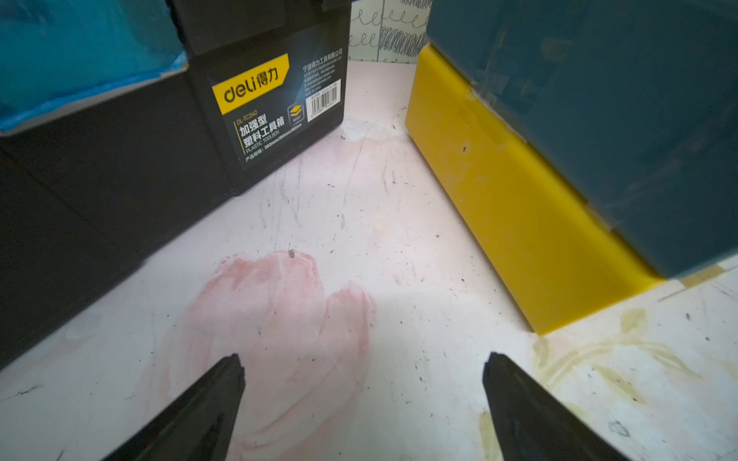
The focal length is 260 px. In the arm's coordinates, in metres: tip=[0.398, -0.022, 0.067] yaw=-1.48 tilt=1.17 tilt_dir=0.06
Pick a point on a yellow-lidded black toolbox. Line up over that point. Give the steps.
Yellow-lidded black toolbox: pixel (263, 99)
Where the gripper would land: (358, 396)
Offset right in the image ≈ -0.065 m
Offset up in the image ≈ 0.143 m
Image right, in the arm's axes = (cos(yaw), sin(yaw)) = (cos(-1.48), sin(-1.48)) = (0.091, -0.996)
Image up, in the arm's axes = (-sin(yaw), cos(yaw)) = (0.996, 0.091)
Move = offset right × image right + offset up × image up = -0.065 × (0.091, -0.996) + 0.143 × (0.996, 0.091) = (0.137, 0.078) m
Goal = tip + move = (0.398, -0.022) + (0.137, 0.078) = (0.535, 0.056) m
Length of the move = √(0.137² + 0.078²) = 0.158 m
Lined up to begin with (within 0.02 m)? 0.158 ≥ 0.02, so no
